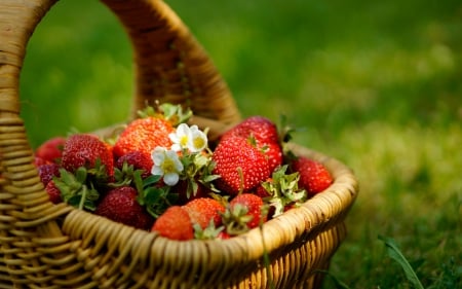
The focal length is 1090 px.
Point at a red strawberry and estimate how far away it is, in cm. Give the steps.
Location: (144, 136)
Edge pixels: (114, 147), (172, 125)
Size in the image = √((172 − 114)² + (147 − 125)²) = 62 px
Real size ≈ 4.0 cm
Distance from the camera = focal length × real size ÷ size in the image = 1090 × 4.0 ÷ 62 = 70.3 cm
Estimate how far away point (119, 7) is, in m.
0.740
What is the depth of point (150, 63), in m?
0.793
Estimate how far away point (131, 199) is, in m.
0.630
